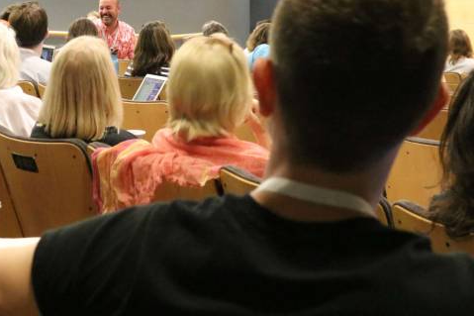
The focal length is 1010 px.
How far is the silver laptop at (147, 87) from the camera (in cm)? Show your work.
Opposite edges: (132, 100), (167, 77)
Actual span ~ 23.0 cm
Apparent span = sqrt((167 - 132)**2 + (100 - 77)**2) = 42 px
Depth = focal length * actual span / apparent span = 1010 * 23.0 / 42 = 553.1 cm
